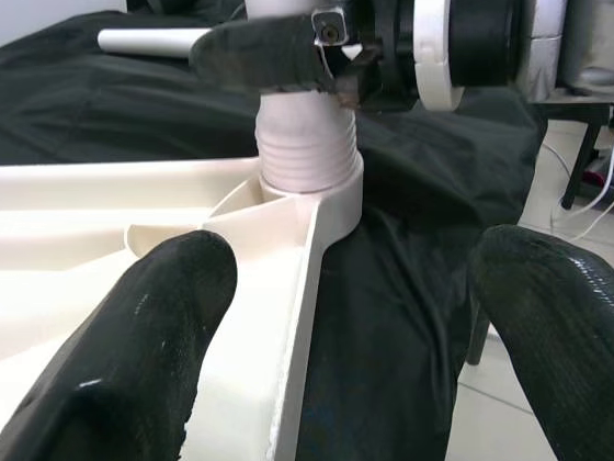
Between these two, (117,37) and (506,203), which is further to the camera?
(117,37)

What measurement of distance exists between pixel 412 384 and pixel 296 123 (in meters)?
0.122

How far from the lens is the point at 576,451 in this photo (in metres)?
0.066

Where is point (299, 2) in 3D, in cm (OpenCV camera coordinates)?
(-0.2, -8.4, 16.1)

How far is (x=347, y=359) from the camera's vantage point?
18.6 centimetres

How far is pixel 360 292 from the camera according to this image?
210 millimetres

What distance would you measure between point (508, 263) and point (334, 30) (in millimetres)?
96

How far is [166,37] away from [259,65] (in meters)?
0.336

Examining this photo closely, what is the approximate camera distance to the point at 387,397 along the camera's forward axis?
176 mm

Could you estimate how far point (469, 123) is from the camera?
0.306 metres

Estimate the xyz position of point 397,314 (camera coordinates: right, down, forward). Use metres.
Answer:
(0.041, 0.038, 0.200)

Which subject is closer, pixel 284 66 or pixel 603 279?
pixel 603 279

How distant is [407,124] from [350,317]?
0.539 ft

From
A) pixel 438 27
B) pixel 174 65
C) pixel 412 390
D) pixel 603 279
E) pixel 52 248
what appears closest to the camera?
pixel 603 279

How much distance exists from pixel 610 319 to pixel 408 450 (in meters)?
0.128

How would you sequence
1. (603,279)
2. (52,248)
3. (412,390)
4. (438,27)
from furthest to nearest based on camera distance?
1. (52,248)
2. (412,390)
3. (438,27)
4. (603,279)

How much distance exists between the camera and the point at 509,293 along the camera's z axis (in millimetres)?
85

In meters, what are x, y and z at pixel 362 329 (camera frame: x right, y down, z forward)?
(0.025, 0.043, 0.196)

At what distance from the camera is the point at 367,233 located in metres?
0.239

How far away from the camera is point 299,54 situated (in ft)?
0.501

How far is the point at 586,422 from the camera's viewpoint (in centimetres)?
6.4

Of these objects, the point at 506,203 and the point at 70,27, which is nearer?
the point at 506,203

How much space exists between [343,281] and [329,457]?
0.080 metres
